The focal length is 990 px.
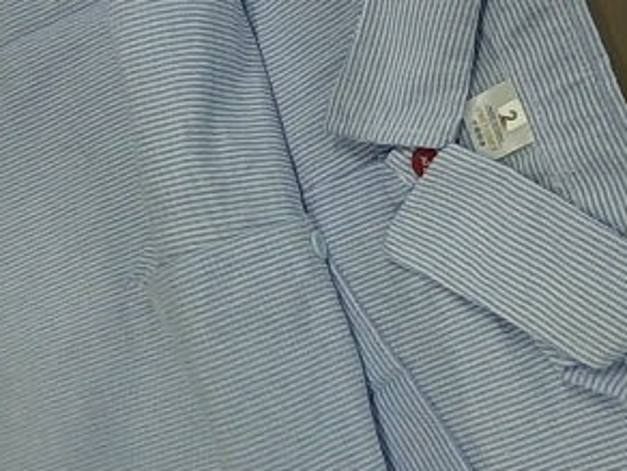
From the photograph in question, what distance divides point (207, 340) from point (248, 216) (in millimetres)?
54

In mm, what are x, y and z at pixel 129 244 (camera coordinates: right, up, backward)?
(-81, -3, -455)

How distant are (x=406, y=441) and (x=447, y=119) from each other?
0.124 meters

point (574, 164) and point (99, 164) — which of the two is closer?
point (574, 164)

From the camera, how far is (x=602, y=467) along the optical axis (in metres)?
0.345

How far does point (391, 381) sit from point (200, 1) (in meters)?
0.175

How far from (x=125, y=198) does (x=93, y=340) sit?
0.065m

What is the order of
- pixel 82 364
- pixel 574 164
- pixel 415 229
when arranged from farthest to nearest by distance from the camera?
1. pixel 82 364
2. pixel 415 229
3. pixel 574 164

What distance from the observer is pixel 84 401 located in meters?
0.461

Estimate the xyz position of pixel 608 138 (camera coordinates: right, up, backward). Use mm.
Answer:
(104, 34, -342)

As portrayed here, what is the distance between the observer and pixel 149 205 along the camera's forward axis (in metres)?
0.430

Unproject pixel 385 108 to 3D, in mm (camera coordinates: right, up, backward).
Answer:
(28, 49, -385)

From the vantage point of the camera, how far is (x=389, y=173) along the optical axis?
38.3cm

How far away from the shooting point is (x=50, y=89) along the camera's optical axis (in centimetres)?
48.1

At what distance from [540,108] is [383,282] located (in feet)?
0.298

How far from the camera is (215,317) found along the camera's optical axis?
42.1 cm

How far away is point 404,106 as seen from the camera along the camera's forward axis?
38.2 cm

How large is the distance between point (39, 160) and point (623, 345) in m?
0.288

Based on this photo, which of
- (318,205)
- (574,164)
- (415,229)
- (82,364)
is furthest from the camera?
(82,364)

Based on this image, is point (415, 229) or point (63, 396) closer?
point (415, 229)

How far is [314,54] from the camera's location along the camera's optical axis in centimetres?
40.5

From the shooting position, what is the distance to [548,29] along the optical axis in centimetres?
35.1
